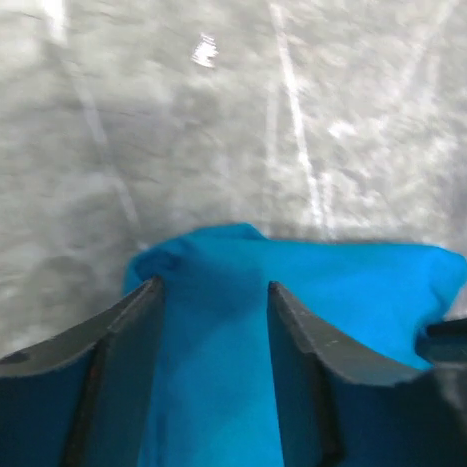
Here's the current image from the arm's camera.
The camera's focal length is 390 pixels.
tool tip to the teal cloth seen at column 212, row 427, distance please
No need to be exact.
7 centimeters.
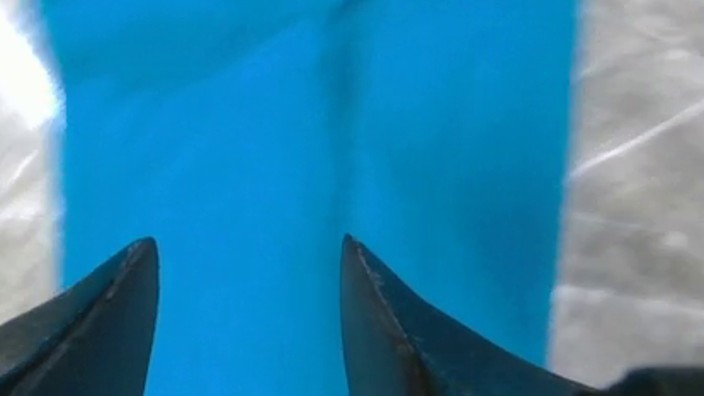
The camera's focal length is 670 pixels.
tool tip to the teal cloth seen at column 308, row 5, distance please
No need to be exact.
13 centimeters.
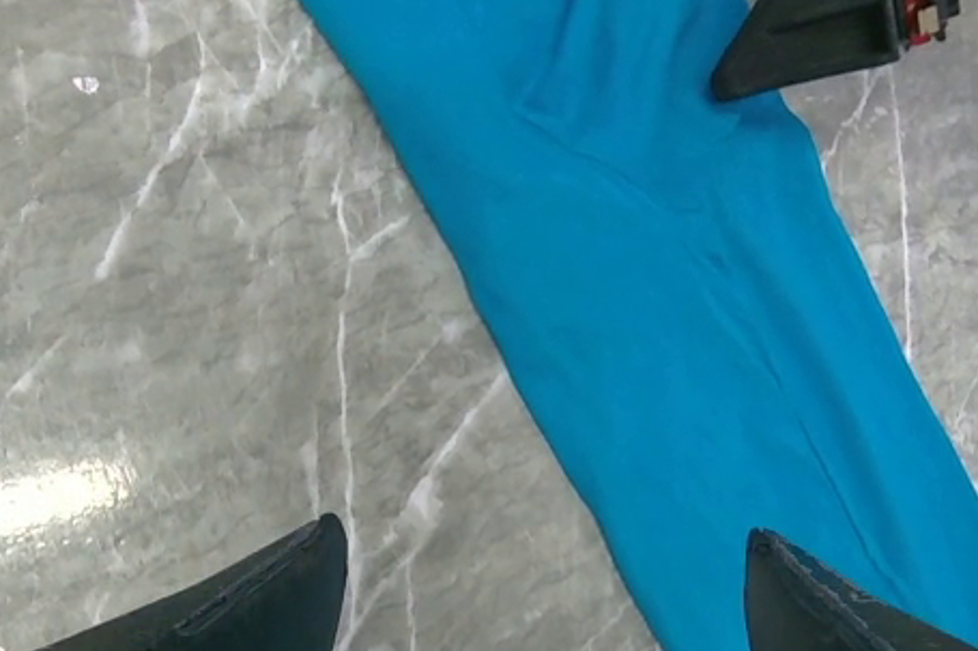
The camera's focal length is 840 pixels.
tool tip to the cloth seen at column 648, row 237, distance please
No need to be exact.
25 centimeters.
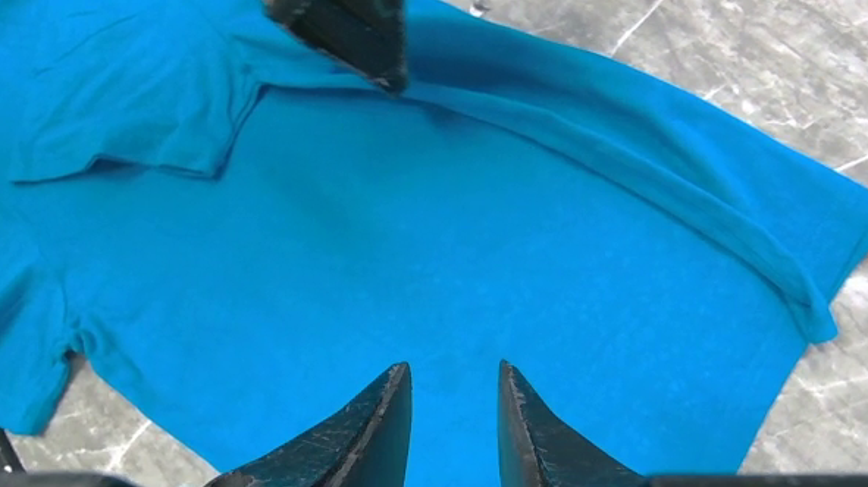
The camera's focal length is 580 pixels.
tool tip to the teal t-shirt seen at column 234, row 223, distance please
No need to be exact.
28 centimeters.
